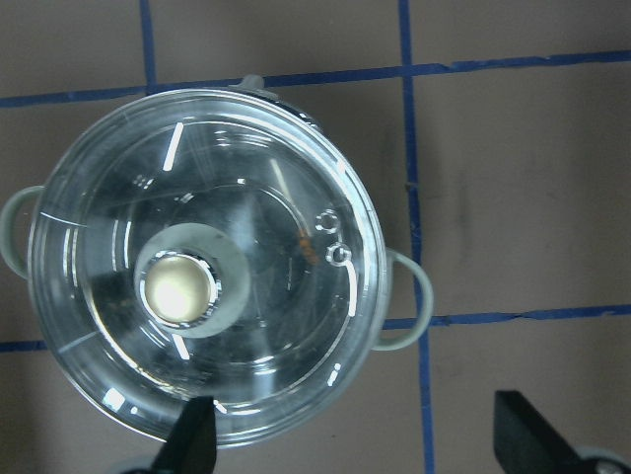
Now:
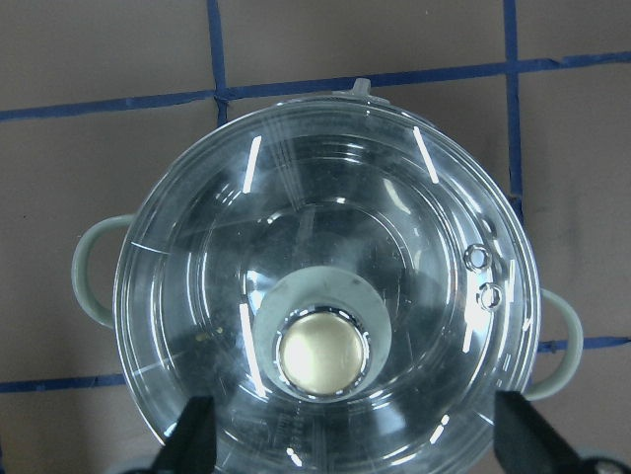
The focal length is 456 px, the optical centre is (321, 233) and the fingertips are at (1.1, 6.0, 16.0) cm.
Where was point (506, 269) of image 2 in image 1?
[357, 232]
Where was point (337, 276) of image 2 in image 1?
[204, 231]
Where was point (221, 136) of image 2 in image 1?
[119, 118]
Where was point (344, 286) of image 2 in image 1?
[209, 239]
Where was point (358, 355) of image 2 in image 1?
[208, 292]
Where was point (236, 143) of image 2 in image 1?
[134, 125]
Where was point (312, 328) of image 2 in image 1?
[170, 267]
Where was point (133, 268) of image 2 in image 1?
[48, 229]
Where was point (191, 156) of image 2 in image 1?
[93, 135]
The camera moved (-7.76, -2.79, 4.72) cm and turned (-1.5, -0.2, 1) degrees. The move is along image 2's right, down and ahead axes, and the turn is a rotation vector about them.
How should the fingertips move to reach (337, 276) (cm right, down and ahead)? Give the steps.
Match in image 1: (204, 231)
Lens distortion: small
Without the rotation = (204, 231) rotated by (1.5, 0.2, -1) degrees = (206, 221)
Parallax in x = 206 - 337 = -131 px
Pixels from centre = 206 - 321 = -115 px
Depth = (focal length * move right - pixels from centre * move ahead) / parallax = (456 * (-7.76) - (-115) * 4.72) / (-131) = (-3538.56 - (-542.8)) / (-131) = -2995.76 / (-131) = 22.9 cm
Right of the camera = (x - centre x) * depth / focal length = (337 - 321) * 22.9 / 456 = 0.8 cm
Down from the camera = (y - centre y) * depth / focal length = (276 - 233) * 22.9 / 456 = 2.2 cm
Offset = (right, down, depth) - fingertips = (0.8, 2.2, 22.9) - (1.1, 6.0, 16.0) = (-0.3, -3.8, 6.9) cm
Between the fingers? no
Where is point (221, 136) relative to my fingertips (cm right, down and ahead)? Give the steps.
Match in image 1: (119, 118)
Lens distortion: small
Without the rotation = (119, 118) rotated by (1.5, 0.2, -1) degrees = (117, 109)
Parallax in x = 117 - 221 = -104 px
Pixels from centre = 117 - 321 = -204 px
Depth = (focal length * move right - pixels from centre * move ahead) / parallax = (456 * (-7.76) - (-204) * 4.72) / (-104) = (-3538.56 - (-962.88)) / (-104) = -2575.68 / (-104) = 24.8 cm
Right of the camera = (x - centre x) * depth / focal length = (221 - 321) * 24.8 / 456 = -5.4 cm
Down from the camera = (y - centre y) * depth / focal length = (136 - 233) * 24.8 / 456 = -5.3 cm
Offset = (right, down, depth) - fingertips = (-5.4, -5.3, 24.8) - (1.1, 6.0, 16.0) = (-6.5, -11.3, 8.8) cm
Between the fingers? no
